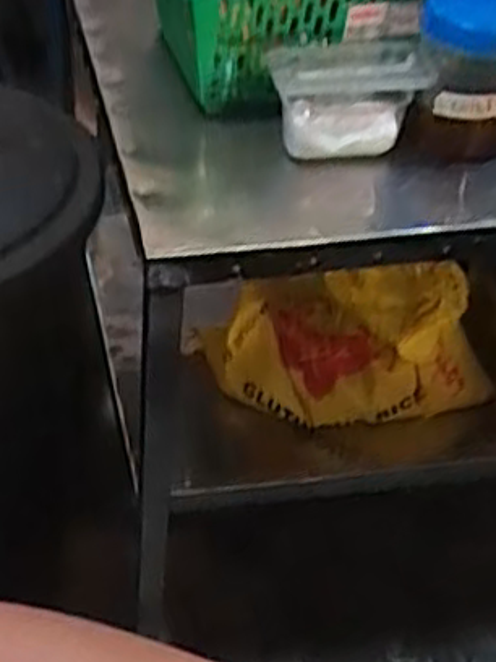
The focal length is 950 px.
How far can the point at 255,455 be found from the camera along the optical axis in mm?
1494

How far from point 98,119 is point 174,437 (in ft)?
1.55

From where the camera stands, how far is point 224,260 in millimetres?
1054

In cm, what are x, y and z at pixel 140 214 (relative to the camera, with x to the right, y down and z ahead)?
(-12.2, -12.4, 109.9)

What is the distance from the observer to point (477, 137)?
1219 millimetres

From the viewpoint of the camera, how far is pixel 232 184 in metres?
1.25

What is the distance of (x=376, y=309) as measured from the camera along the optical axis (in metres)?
1.28

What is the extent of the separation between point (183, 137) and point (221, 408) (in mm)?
457

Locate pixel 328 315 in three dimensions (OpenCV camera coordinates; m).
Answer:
(0.108, -0.016, 1.391)

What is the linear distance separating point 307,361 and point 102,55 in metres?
0.52

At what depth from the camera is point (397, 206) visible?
1.18m

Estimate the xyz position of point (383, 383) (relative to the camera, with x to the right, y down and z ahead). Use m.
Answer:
(0.184, 0.077, 1.370)

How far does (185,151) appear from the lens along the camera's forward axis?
4.108ft

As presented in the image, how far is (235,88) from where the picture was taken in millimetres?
1250

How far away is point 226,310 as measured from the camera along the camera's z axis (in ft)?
5.36
